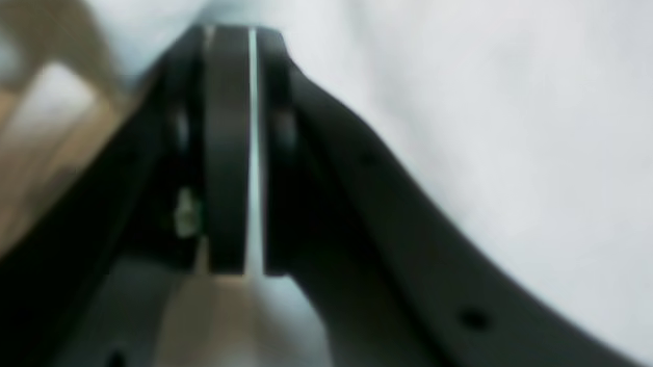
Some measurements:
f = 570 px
is the camera less than 7.2 inches away from the surface at (x=304, y=122)
(yes/no) yes
How far does the camera sit from the surface at (x=407, y=297)? [inches] Use a full sentence. Measured from the camera, the surface at (x=407, y=297) is 2.5 inches away.
The surface at (x=361, y=180) — depth? [inches] Use a full sentence. The range from the camera to the surface at (x=361, y=180) is 3.1 inches.
